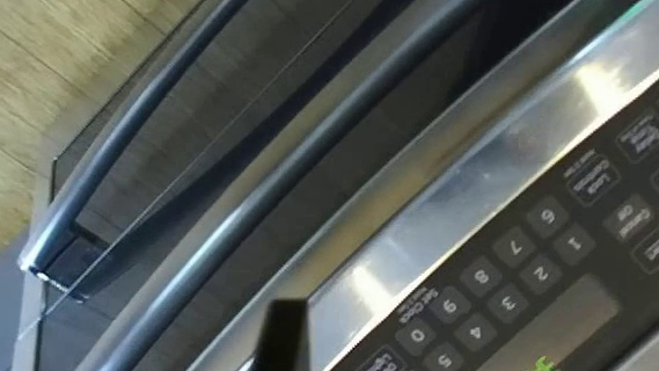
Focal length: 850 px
**Question:** Judging from the image, how far is the display near [532, 356] from the spot at pixel [316, 322]? Answer in a sentence.
**Answer:** The estimated distance from the spot at pixel [316, 322] to the display near [532, 356] is 9.6 cm.

